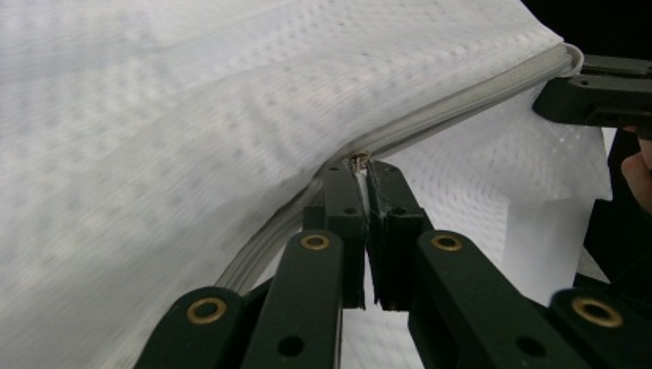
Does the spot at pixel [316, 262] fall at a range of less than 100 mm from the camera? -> Yes
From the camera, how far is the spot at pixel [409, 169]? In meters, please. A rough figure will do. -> 0.17 m from the camera.
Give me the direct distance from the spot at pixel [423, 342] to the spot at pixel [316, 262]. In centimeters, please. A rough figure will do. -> Straight line: 3 cm.
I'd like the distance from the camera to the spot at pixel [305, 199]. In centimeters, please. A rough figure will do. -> I'd estimate 12 cm.
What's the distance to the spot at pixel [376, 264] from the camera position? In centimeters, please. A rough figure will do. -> I'd estimate 8 cm.
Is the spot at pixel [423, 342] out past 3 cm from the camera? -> Yes
